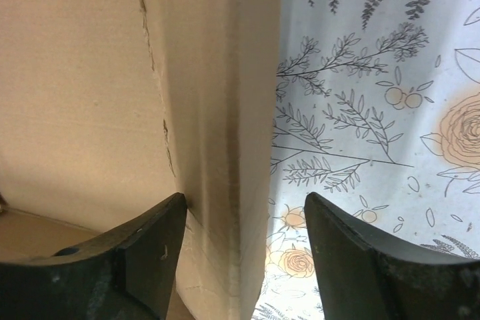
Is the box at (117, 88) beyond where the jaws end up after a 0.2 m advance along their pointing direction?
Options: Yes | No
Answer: No
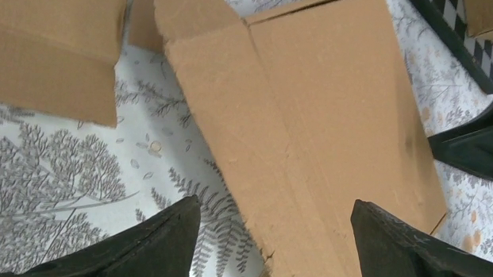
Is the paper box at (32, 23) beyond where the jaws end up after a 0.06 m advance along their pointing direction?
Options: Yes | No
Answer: Yes
